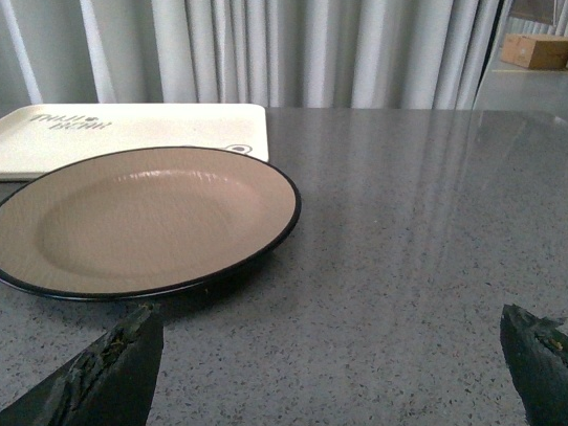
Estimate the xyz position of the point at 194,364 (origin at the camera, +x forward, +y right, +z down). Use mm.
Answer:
(237, -51, 87)

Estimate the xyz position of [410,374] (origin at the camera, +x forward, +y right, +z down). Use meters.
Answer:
(0.234, 0.072, 0.092)

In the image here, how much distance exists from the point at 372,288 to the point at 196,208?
16.0 centimetres

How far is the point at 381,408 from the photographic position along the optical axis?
214 millimetres

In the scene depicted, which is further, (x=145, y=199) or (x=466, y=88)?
(x=466, y=88)

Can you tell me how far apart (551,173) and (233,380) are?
461 mm

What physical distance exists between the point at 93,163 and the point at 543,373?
0.367 m

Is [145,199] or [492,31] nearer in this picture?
[145,199]

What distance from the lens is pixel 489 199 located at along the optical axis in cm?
43.1

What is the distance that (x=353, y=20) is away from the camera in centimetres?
69.0

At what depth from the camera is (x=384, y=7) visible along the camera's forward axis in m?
0.649

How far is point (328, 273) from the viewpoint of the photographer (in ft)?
1.037

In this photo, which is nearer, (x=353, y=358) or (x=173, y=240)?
(x=353, y=358)

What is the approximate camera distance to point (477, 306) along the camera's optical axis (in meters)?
0.285

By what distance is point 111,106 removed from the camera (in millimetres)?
658

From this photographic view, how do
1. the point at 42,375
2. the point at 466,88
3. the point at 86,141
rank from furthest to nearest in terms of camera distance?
the point at 466,88, the point at 86,141, the point at 42,375

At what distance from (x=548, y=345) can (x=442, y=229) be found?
0.308 meters

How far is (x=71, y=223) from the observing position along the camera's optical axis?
0.319 metres

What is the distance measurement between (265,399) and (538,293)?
0.215m

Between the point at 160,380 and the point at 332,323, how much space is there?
109 millimetres

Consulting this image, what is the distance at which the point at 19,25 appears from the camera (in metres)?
0.644

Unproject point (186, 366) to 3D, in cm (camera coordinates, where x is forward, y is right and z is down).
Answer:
(23.6, -5.6, 8.8)

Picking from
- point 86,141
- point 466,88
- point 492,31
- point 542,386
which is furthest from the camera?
point 466,88
